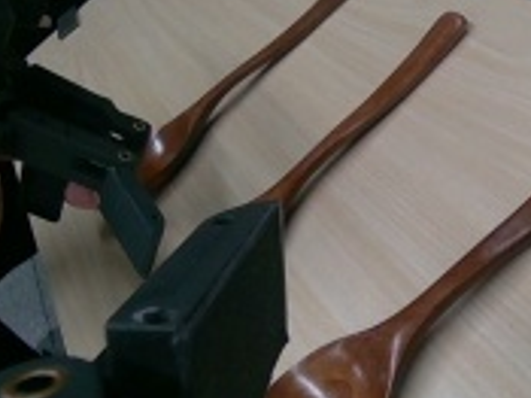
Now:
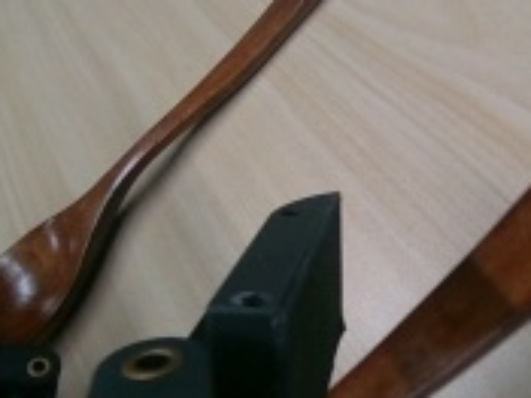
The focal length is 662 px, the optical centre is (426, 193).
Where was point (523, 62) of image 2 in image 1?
[449, 9]
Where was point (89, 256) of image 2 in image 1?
[193, 138]
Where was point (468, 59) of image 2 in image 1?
[422, 12]
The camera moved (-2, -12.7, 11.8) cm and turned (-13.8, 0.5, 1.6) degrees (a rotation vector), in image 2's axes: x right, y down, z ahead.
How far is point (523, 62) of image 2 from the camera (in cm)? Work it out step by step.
Match in image 1: (449, 9)
Lens distortion: small
Corrected for the turn = (449, 9) rotated by (13.8, -0.5, -1.6) degrees = (437, -179)
Disparity in y = -179 - 62 = -241 px
Pixels from centre = -179 - 193 = -372 px
Depth = (focal length * move down - pixels from centre * move ahead) / disparity = (662 * (-12.7) - (-372) * 11.8) / (-241) = (-8407.4 - (-4389.6)) / (-241) = -4017.8 / (-241) = 16.7 cm
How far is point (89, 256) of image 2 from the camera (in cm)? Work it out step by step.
Match in image 1: (193, 138)
Lens distortion: small
Corrected for the turn = (193, 138) rotated by (13.8, -0.5, -1.6) degrees = (171, -22)
Disparity in y = -22 - 256 = -278 px
Pixels from centre = -22 - 193 = -215 px
Depth = (focal length * move down - pixels from centre * move ahead) / disparity = (662 * (-12.7) - (-215) * 11.8) / (-278) = (-8407.4 - (-2537)) / (-278) = -5870.4 / (-278) = 21.1 cm
